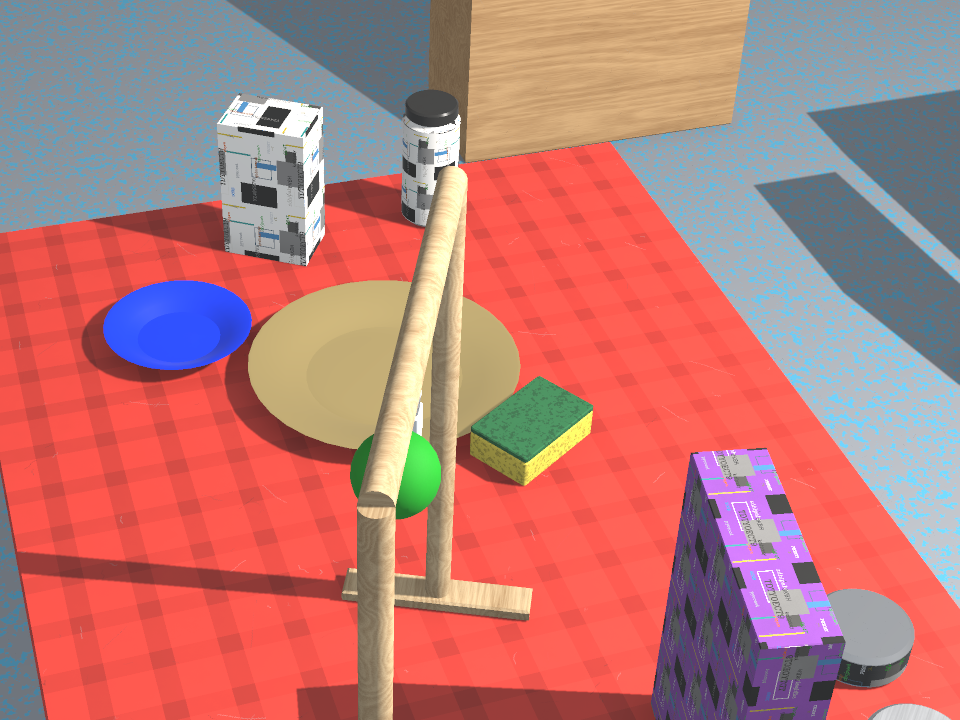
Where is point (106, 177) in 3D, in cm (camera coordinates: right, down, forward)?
(-72.8, -35.6, 330.9)

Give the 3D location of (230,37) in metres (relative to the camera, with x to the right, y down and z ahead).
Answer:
(-0.554, -0.715, 3.768)

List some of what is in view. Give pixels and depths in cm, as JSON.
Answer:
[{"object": "jar", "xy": [427, 148], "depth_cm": 181.9}, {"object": "box", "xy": [743, 602], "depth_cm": 109.2}]

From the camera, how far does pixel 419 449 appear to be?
98.9 centimetres

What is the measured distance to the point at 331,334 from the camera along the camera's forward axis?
1.723 meters

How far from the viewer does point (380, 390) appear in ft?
5.445

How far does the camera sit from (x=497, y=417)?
1587 millimetres

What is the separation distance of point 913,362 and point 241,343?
1.617 m

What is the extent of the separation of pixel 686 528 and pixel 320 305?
0.628m

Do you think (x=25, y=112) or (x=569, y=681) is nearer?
(x=569, y=681)

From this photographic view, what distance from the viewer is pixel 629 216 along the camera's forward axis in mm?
1923

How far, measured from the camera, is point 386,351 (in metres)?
1.708

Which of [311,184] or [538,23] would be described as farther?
[538,23]

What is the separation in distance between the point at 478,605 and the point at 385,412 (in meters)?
0.493

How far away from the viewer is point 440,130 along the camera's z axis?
180.9cm

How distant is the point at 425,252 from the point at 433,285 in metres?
0.036

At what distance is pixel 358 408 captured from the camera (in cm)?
163.7
